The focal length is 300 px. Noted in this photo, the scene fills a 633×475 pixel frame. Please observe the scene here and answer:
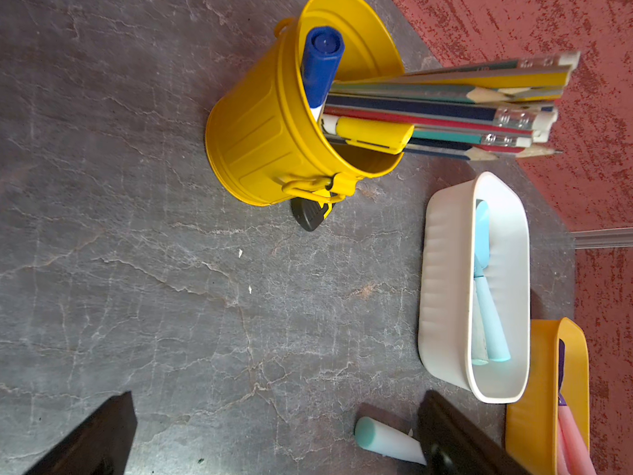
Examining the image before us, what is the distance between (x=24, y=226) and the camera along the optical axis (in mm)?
149

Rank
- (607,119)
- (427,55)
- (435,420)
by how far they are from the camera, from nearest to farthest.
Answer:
(435,420) < (427,55) < (607,119)

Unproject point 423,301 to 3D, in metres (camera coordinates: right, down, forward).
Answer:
(0.125, 0.072, 0.388)

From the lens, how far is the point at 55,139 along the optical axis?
0.161 metres

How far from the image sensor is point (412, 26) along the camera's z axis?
0.470 m

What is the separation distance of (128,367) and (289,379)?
132mm

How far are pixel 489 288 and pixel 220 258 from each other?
0.385 metres

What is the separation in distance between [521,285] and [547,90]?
1.273ft

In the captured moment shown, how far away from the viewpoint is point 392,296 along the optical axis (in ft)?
1.201

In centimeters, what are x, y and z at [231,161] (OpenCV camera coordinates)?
(-6.0, -5.0, 20.6)

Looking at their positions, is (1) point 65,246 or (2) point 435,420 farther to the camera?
(1) point 65,246

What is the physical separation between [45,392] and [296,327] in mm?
179

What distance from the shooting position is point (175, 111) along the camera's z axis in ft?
0.692

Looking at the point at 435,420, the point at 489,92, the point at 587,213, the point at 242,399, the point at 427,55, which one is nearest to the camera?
the point at 435,420

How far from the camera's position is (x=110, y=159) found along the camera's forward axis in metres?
0.180

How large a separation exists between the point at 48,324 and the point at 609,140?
817 mm

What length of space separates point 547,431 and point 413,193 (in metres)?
0.378

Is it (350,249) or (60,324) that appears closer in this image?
(60,324)

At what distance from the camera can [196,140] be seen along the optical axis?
0.220 m

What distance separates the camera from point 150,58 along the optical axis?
0.202 meters

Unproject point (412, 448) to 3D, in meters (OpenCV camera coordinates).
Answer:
(0.094, 0.200, 0.325)

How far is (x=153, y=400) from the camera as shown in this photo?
188 mm

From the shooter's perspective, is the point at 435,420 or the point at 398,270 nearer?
the point at 435,420
